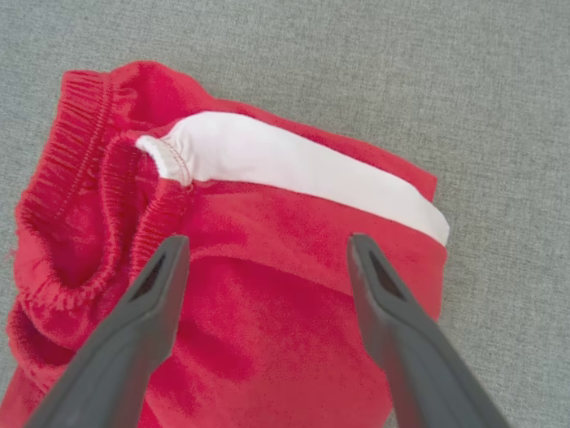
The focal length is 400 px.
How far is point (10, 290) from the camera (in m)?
0.18
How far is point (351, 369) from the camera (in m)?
0.15
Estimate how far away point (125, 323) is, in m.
0.08
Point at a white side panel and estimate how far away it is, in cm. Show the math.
Position in the image: (297, 172)
Opposite edges: (146, 135), (425, 199)
Span in the image = sqrt((425 - 146)**2 + (199 - 135)**2) = 286 px
Real span ~ 11.0 cm
Depth = focal length * real span / span in the image = 400 * 11.0 / 286 = 15.4 cm
